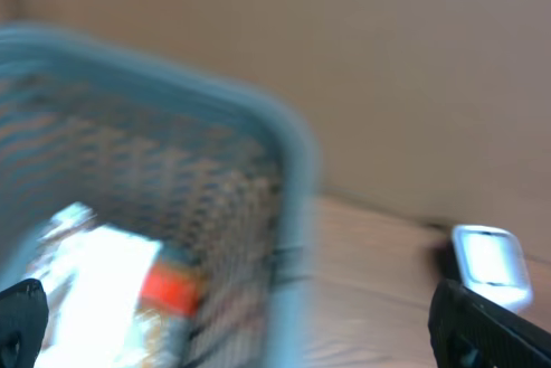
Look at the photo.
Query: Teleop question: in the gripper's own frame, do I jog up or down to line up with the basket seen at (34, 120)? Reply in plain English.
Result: It's down in the gripper's frame.
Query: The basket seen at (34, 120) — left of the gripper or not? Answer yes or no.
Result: yes
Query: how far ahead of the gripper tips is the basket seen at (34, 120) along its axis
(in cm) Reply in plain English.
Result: I'd say 27.1 cm.
